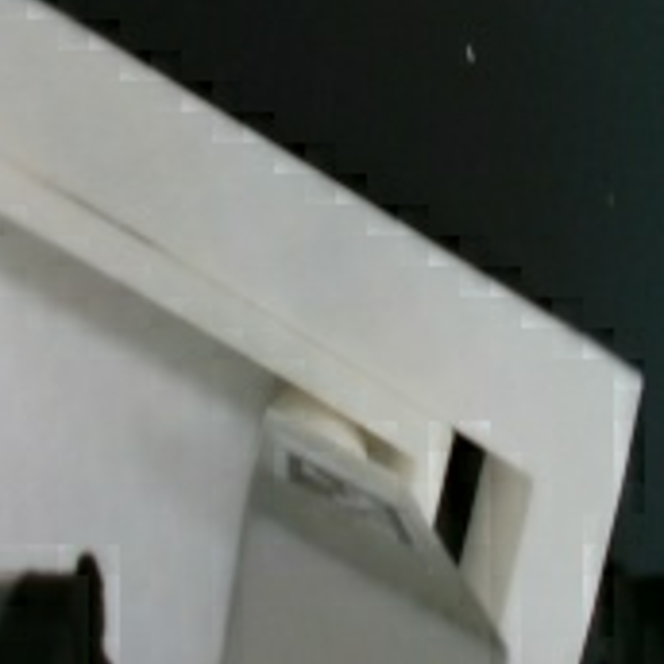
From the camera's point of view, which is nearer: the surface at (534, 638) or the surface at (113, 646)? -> the surface at (534, 638)
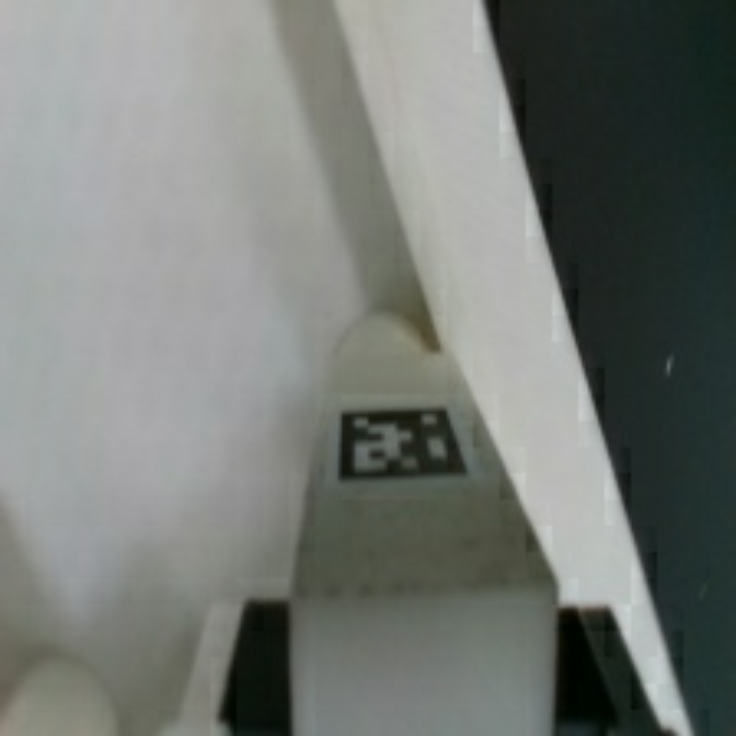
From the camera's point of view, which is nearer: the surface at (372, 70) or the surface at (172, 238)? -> the surface at (372, 70)
